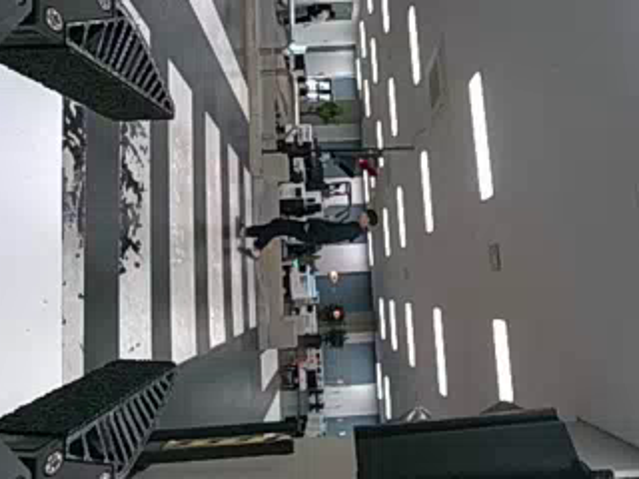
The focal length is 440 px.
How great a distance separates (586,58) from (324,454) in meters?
2.826

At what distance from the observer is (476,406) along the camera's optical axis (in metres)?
4.818

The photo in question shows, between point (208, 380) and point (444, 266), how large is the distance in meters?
3.504

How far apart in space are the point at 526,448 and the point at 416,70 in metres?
6.415

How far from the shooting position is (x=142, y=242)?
2.645m

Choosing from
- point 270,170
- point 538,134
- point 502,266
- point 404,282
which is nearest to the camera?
point 538,134

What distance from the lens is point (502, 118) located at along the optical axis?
374.9cm

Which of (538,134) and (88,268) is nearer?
(88,268)

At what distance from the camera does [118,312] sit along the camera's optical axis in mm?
2301

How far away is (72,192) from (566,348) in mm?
3097

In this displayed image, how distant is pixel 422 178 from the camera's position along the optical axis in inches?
265.66

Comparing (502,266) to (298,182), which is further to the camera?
(298,182)

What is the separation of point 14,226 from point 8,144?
0.096 meters

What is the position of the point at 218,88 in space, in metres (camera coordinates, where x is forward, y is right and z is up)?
(4.762, -1.099, 1.651)

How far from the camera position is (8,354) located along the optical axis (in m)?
0.495

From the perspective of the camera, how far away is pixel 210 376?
12.752 ft

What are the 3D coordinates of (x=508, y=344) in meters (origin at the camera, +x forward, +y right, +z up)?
(3.869, 1.712, -0.952)

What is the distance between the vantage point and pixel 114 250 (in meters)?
2.303

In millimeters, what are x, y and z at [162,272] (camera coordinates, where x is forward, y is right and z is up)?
(2930, -1045, -220)

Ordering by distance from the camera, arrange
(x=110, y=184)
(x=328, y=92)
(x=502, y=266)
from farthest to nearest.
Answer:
1. (x=328, y=92)
2. (x=502, y=266)
3. (x=110, y=184)

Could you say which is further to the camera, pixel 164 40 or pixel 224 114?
pixel 224 114

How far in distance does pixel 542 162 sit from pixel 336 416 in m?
10.555

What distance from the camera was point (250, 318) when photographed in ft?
19.318
